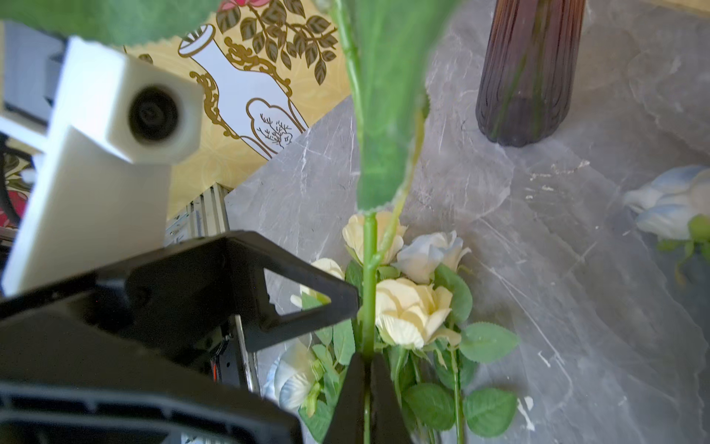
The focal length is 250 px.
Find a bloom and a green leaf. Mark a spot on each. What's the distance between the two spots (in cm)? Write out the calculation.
Bloom: pixel (412, 309), depth ≈ 21.4 cm
Green leaf: pixel (489, 404), depth ≈ 22.9 cm
Difference across the image ≈ 11.4 cm
Depth difference = 22.9 - 21.4 = 1.5 cm
Distance = √(difference across the image² + depth difference²) = √(11.4² + 1.5²) = 11.5 cm
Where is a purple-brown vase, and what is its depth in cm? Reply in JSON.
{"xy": [536, 30], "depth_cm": 21.8}
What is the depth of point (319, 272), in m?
0.14
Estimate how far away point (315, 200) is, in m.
0.43
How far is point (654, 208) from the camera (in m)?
0.24
